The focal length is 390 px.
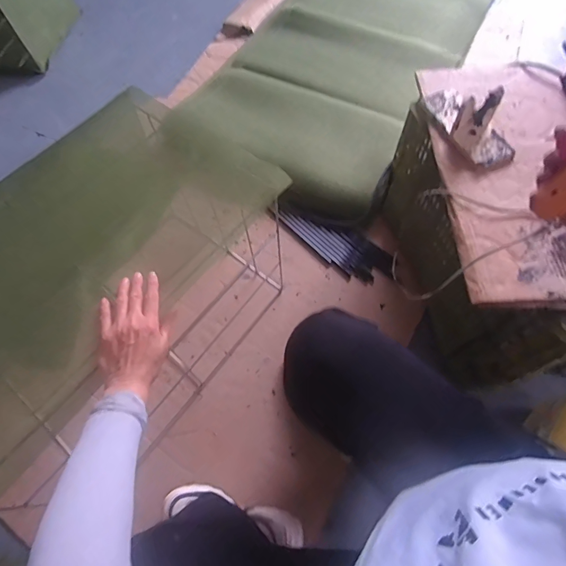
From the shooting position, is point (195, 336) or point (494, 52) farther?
point (494, 52)

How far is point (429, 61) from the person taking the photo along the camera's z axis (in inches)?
50.35

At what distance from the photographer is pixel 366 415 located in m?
0.472

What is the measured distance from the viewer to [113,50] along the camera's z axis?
1.366 metres

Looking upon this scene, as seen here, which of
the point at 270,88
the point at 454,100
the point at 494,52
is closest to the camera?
the point at 454,100

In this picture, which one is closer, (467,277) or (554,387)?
(467,277)

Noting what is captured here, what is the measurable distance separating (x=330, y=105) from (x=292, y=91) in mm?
131

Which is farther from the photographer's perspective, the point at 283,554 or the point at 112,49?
the point at 112,49

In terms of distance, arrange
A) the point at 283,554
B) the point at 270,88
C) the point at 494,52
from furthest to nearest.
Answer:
the point at 494,52 > the point at 270,88 > the point at 283,554

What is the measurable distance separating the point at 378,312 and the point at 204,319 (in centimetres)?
42.4

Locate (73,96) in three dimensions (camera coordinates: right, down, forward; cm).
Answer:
(-72.6, -64.9, 130.5)

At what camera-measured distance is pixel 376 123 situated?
3.679ft

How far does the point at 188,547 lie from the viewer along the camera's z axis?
412mm

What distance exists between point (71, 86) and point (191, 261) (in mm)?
856

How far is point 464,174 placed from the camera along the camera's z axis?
70.5 centimetres

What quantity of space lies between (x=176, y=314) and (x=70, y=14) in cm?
137.6

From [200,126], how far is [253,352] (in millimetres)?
659

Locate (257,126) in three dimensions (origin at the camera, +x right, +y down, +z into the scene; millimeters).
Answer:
(-78, -469, 1134)

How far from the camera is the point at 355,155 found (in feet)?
3.540

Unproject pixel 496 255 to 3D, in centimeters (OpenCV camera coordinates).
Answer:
(33.4, -4.5, 61.4)

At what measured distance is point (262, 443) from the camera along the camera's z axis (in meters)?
0.839

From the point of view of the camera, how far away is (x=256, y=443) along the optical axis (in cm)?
84.0

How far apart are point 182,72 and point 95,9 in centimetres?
57.5
